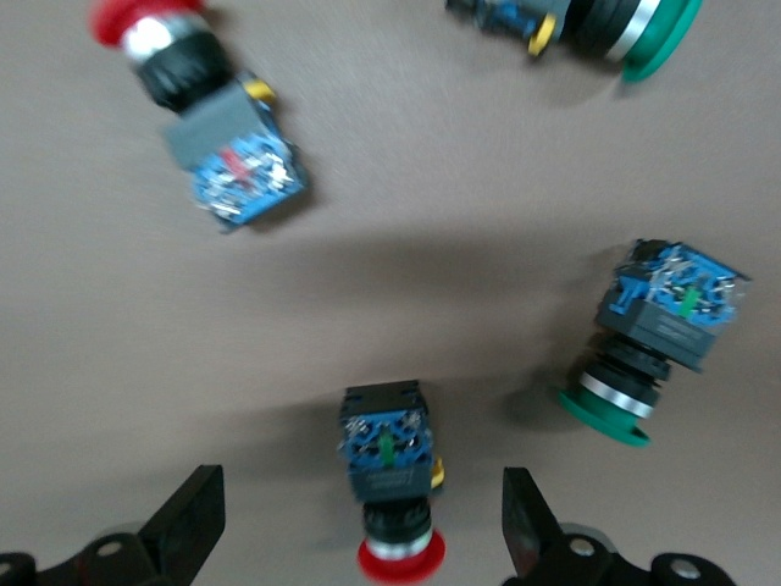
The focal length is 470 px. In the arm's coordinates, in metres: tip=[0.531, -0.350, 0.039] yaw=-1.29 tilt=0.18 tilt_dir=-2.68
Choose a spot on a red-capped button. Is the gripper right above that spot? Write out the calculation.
Red-capped button: pixel (392, 470)
Where the gripper would land: (366, 439)
Offset right in the picture ~ 0.010 m
Offset up in the picture ~ -0.012 m
Picture right, in the arm's axes = (cos(yaw), sin(yaw)) = (cos(-1.29), sin(-1.29)) = (0.277, -0.961)
Picture up, in the arm's axes = (-sin(yaw), cos(yaw)) = (0.961, 0.277)
Move = offset right * picture right + offset up * picture up = 0.010 * (0.277, -0.961) + (-0.012) * (0.961, 0.277) = (-0.009, -0.013) m
New position = tip + move = (0.531, -0.350) + (-0.009, -0.013) = (0.522, -0.363) m
Length of the move = sqrt((-0.009)**2 + (-0.013)**2) = 0.016 m
Lined up (within 0.02 m)? 0.016 < 0.02, so yes
